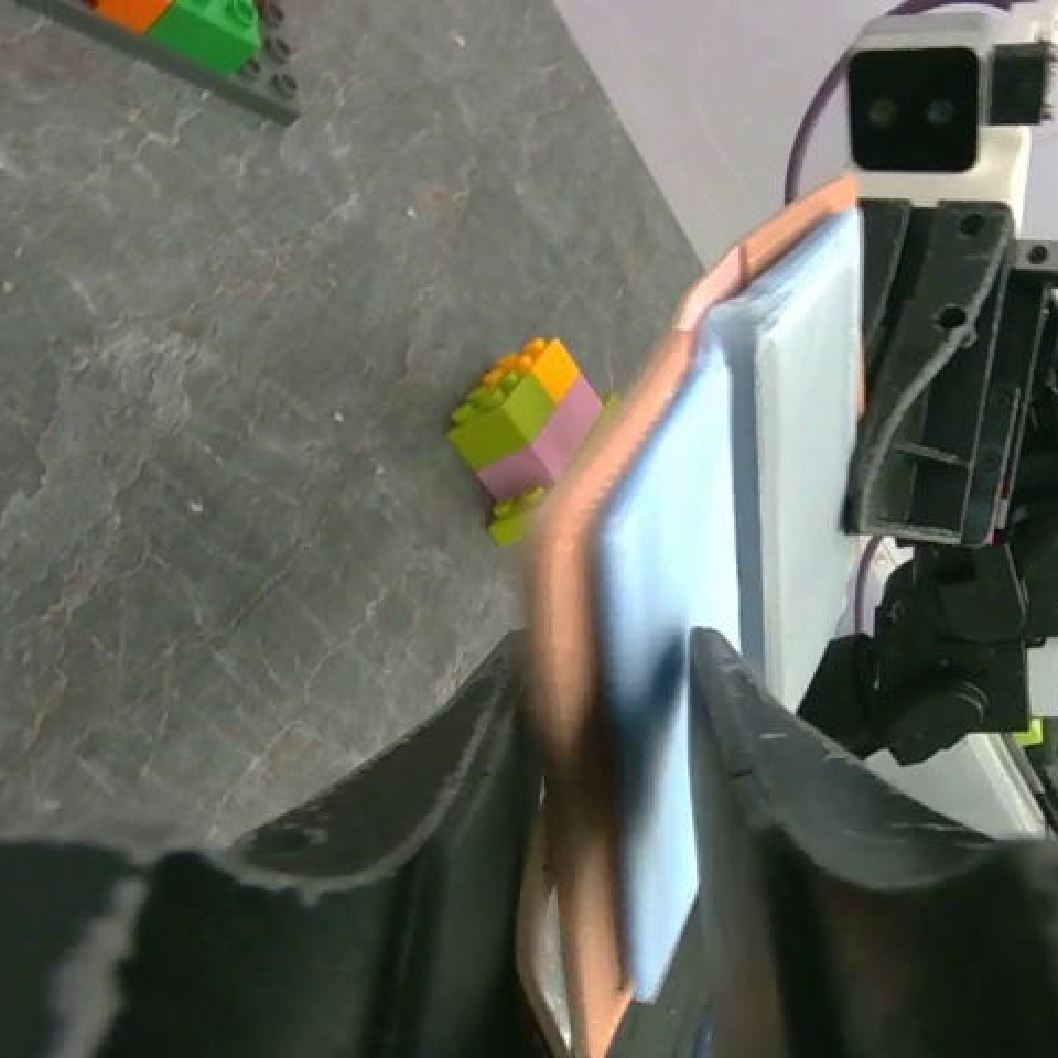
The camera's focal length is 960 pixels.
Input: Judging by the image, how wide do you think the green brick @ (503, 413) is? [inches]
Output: 1.1
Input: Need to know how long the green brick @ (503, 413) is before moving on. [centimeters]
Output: 4.3
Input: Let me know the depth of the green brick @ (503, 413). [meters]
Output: 0.372
